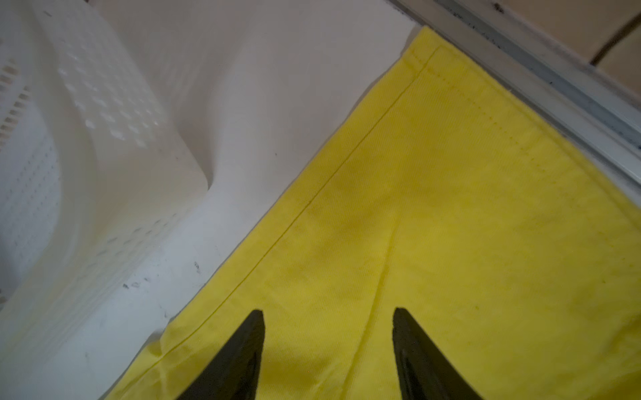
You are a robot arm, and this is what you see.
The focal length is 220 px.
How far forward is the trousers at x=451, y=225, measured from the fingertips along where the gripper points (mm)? About 55 millimetres
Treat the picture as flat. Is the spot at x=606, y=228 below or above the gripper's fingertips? Above
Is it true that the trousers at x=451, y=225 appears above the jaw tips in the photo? Yes
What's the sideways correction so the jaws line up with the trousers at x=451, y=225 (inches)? Right 3.0 inches
